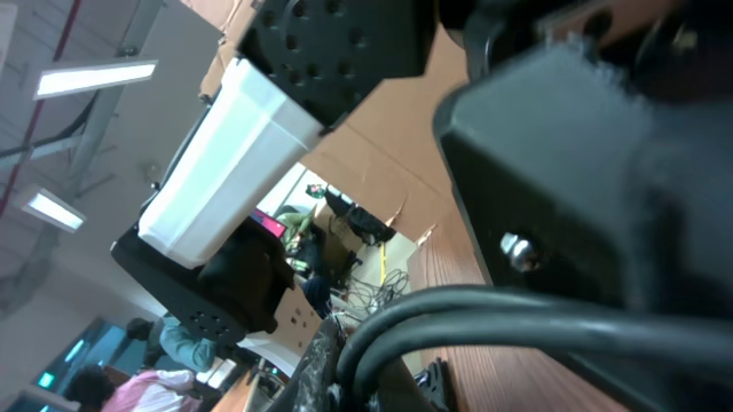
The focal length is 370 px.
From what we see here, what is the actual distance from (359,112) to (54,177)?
3983mm

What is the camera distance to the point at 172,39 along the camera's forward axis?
329.1 cm

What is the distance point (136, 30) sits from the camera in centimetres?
308.6

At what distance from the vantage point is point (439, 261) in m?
0.849

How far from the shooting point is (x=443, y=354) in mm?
641

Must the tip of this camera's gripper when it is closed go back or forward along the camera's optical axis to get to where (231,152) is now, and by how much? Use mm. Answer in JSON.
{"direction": "forward", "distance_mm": 112}

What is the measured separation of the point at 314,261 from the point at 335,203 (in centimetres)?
58.1

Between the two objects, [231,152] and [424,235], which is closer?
[231,152]

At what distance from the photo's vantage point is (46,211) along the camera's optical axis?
10.628 ft

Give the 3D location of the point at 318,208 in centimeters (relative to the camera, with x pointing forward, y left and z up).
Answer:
(365.1, 43.9, -4.7)

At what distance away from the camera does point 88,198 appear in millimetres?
3888

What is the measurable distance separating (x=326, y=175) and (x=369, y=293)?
2.658 metres

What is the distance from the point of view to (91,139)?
349.3 cm

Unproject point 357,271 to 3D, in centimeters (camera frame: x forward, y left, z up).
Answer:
(361.6, 5.7, -65.7)

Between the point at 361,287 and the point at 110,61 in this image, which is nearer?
the point at 110,61

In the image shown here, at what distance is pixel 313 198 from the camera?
3.740m

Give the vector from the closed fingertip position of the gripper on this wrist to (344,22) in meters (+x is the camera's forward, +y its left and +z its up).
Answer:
(0.046, 0.007, 0.104)

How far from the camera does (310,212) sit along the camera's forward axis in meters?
3.648

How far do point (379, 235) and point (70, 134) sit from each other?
117.62 inches

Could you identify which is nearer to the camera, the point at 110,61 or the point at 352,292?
the point at 110,61

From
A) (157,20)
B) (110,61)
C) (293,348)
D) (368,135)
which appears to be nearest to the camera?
(293,348)

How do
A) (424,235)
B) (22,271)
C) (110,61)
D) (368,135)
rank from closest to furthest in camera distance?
(368,135) → (424,235) → (110,61) → (22,271)

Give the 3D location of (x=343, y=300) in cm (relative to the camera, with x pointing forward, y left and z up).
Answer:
(352.9, 19.7, -91.4)

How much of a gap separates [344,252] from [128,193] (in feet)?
7.783

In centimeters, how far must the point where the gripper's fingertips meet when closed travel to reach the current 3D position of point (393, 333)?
2.6

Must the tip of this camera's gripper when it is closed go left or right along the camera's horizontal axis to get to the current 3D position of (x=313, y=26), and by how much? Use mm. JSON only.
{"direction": "left", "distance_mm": 20}

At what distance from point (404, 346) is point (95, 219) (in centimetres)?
486.8
